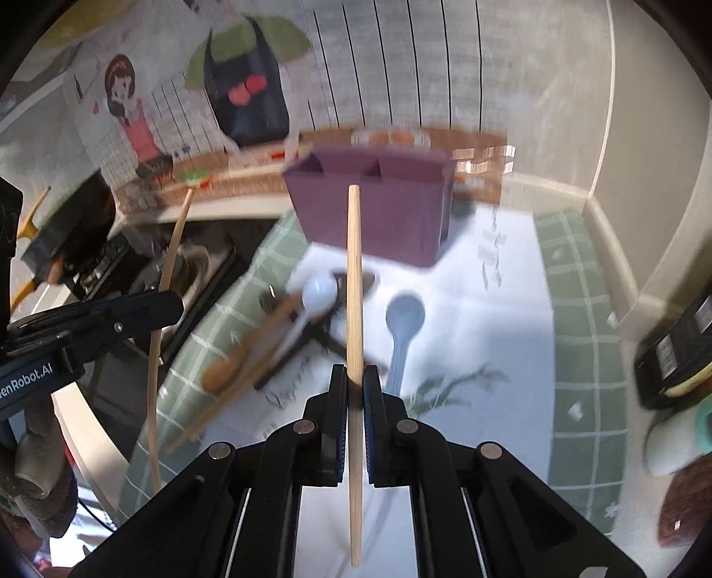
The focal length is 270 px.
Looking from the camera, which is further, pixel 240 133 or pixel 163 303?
pixel 240 133

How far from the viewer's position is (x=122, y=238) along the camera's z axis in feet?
1.65

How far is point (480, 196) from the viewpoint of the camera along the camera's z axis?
34.7cm

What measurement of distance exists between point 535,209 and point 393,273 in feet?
0.81

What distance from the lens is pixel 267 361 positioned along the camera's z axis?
0.26 meters

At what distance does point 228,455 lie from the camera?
0.06 metres

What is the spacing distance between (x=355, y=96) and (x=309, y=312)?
298mm

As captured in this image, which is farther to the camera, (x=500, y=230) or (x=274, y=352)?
(x=500, y=230)

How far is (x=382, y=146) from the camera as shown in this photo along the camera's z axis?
0.35 meters

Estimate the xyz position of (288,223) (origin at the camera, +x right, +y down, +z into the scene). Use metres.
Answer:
(-0.096, -0.113, 0.377)

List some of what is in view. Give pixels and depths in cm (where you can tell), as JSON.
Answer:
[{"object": "blue spoon", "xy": [403, 324], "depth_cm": 25.9}, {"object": "dark box", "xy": [677, 347]}, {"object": "green checked mat", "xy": [574, 311], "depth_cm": 21.8}, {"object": "white spoon", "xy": [318, 293], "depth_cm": 30.0}]

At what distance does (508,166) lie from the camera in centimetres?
30.1

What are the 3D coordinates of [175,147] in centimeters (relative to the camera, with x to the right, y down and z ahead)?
(-40.3, -34.9, 44.6)

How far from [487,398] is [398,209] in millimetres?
188

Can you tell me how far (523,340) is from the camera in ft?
0.73

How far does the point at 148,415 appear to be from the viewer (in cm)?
12.9

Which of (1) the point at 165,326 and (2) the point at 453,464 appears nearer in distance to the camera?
(2) the point at 453,464

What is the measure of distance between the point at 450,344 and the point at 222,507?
225 mm
